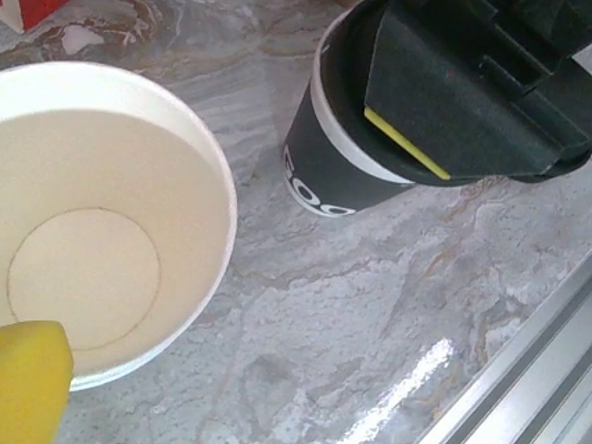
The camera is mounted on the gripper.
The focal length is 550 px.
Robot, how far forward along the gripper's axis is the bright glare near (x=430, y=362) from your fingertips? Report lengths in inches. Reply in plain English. Projected onto the approach axis, the distance from the fingertips to the bright glare near (x=430, y=362) comes to 6.3 inches.
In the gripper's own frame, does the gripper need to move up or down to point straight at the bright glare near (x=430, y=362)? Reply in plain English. In the gripper's own frame, pointing straight at the bright glare near (x=430, y=362) requires the gripper to move down.
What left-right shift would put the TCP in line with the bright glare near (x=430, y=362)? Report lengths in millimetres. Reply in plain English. The lateral shift required before the jaws line up with the bright glare near (x=430, y=362) is 53 millimetres to the right.
